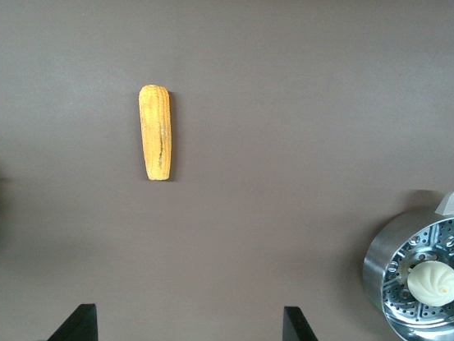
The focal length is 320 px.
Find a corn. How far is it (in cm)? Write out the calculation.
Location: (154, 99)
Edges: (153, 84), (159, 179)
Size in pixels = sqrt((159 - 153)^2 + (179 - 84)^2) = 95 px
Physical size: about 15.1 cm
Distance = focal length * physical size / size in pixels = 320 * 15.1 / 95 = 50.9 cm
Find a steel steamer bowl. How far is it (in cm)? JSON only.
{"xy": [451, 234], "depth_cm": 55.6}
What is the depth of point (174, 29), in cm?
52.2
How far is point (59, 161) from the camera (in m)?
0.576
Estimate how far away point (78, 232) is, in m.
0.601
